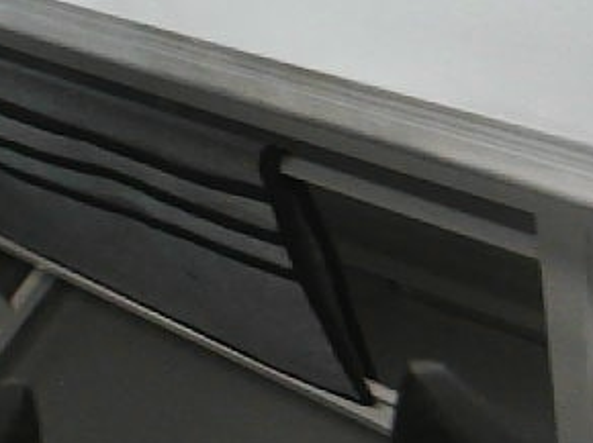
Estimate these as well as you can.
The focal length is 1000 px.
Is the distance from the camera to pixel (17,305) greater than the distance to pixel (328,358)? -> Yes
depth of pixel (573,164)
Reply in plain English. -> Depth: 12.6 inches.
Is pixel (477,190) less than 11 inches out from the lens? -> No
Depth reading at pixel (170,209)? Reply in plain English. -> 23.2 inches.
